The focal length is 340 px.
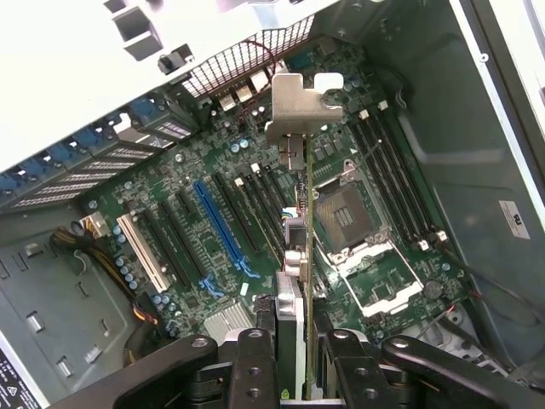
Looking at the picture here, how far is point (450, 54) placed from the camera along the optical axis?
0.22 metres

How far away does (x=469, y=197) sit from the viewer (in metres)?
0.28

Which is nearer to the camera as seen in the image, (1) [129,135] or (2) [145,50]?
(1) [129,135]

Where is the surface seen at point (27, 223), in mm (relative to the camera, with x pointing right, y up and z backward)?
(-196, -12, -266)

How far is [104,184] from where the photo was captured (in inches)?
13.26

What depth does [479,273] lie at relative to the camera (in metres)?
0.30

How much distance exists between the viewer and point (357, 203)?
13.48 inches

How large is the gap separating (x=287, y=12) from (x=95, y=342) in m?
0.28

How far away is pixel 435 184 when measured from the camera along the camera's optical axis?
330mm

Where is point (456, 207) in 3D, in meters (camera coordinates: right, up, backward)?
(0.173, 0.001, -0.312)

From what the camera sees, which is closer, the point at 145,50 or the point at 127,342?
the point at 127,342

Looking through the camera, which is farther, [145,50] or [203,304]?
[203,304]

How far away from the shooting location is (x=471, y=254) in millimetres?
327

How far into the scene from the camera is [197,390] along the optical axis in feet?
0.33

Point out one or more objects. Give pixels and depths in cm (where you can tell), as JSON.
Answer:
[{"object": "motherboard", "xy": [197, 163], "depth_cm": 33.6}, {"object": "gpu", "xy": [295, 281]}, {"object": "bare processor socket", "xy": [344, 213], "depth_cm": 34.3}]

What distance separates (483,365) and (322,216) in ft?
0.77

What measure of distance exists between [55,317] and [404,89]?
343 millimetres

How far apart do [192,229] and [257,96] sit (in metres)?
0.15
